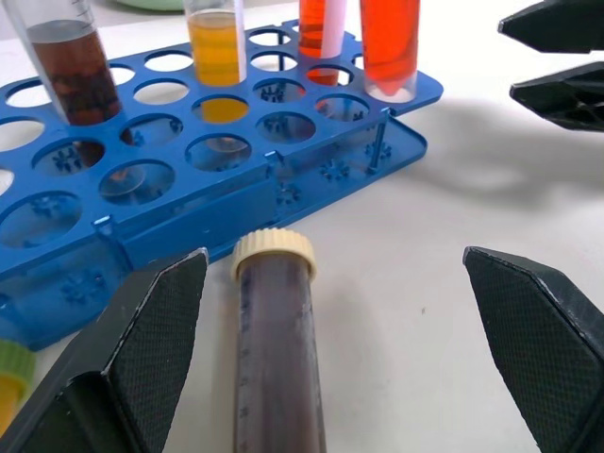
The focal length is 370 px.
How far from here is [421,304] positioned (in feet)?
0.531

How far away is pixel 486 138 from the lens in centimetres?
25.1

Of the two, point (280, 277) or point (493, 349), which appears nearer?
point (493, 349)

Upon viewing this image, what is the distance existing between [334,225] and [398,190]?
48 millimetres

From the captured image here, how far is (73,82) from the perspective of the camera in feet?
0.535

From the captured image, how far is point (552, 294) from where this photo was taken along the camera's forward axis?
0.069 metres

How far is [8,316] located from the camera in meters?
0.150

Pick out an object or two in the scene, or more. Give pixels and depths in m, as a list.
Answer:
- dark maroon tube (276, 349): 0.120 m

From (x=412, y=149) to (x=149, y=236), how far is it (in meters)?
0.167

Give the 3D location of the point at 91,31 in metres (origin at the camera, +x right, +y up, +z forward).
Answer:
(-0.091, 0.085, 0.159)

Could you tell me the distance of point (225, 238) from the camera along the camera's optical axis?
177 mm

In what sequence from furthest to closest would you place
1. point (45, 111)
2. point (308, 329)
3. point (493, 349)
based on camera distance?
point (45, 111) → point (308, 329) → point (493, 349)

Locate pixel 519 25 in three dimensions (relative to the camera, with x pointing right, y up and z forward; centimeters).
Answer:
(12.3, 11.4, 20.8)

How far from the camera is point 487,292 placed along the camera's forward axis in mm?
91

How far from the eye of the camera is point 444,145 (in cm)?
24.4

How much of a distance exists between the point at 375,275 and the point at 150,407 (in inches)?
4.83

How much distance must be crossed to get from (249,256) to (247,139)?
57 mm

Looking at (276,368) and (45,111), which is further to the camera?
(45,111)
